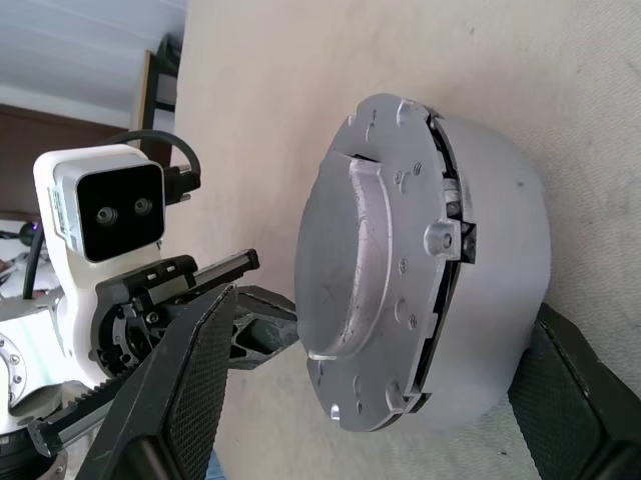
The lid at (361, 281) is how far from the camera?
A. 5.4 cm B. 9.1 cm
B
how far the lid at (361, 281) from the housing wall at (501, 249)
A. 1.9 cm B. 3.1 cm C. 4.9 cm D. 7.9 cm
B
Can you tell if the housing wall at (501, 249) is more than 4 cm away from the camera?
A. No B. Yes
B
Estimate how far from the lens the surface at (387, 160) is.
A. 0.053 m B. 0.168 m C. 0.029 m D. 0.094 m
D
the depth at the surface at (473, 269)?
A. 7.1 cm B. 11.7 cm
A
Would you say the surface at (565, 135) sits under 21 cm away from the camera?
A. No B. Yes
B
